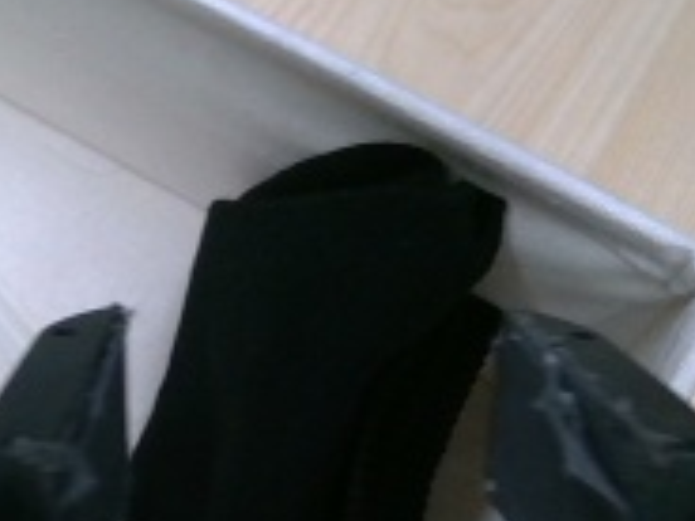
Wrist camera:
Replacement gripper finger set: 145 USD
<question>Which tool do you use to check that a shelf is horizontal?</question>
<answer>A spirit level</answer>
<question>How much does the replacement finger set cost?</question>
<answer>The replacement finger set costs 145 USD.</answer>
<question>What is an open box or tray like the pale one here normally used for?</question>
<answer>It's normally used to hold or store items and keep them together.</answer>
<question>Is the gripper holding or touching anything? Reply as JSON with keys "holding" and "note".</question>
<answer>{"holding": null, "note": "fingers are open on either side of a black fabric item; no clear grip, contact can't be confirmed"}</answer>
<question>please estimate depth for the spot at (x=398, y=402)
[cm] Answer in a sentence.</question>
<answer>The image puts the spot at (x=398, y=402) at a depth of 17.8 centimeters.</answer>
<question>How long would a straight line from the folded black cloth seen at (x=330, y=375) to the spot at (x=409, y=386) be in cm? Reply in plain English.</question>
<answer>Straight-line distance, the folded black cloth seen at (x=330, y=375) to the spot at (x=409, y=386): 1.9 centimeters.</answer>
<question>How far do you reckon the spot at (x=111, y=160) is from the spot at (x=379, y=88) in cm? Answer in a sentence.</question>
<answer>Measured in 3D, the distance from the spot at (x=111, y=160) to the spot at (x=379, y=88) is 13.7 centimeters.</answer>
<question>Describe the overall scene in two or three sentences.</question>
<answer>A dark, folded piece of fabric lies in a shallow pale box or tray, with the two dark gripper fingers on either side of it. A light wood-grain surface shows outside the box at the top right. The image is a bit blurry.</answer>
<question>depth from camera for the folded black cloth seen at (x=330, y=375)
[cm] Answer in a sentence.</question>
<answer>Measured from the camera, the folded black cloth seen at (x=330, y=375) is 17.1 centimeters away.</answer>
